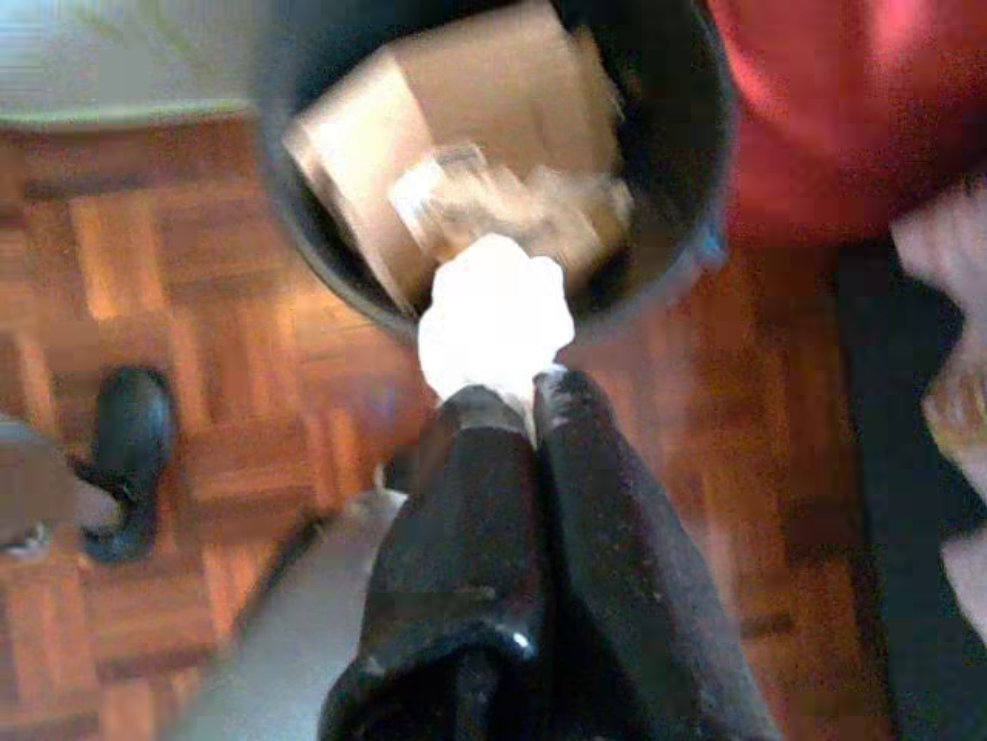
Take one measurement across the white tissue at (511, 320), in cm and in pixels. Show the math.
Physical span ≈ 2.6 cm
Edge pixels: (426, 313), (572, 326)
Apparent span = √((572 − 426)² + (326 − 313)²) = 147 px
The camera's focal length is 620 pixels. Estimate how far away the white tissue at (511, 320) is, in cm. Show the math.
Distance from the camera = focal length × physical span / apparent span = 620 × 2.6 / 147 = 11.0 cm
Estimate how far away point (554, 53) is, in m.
0.411
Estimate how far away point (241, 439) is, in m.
0.659
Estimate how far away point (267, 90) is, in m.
0.380
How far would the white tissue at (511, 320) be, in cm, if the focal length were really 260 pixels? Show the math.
Distance from the camera = focal length × physical span / apparent span = 260 × 2.6 / 147 = 4.6 cm
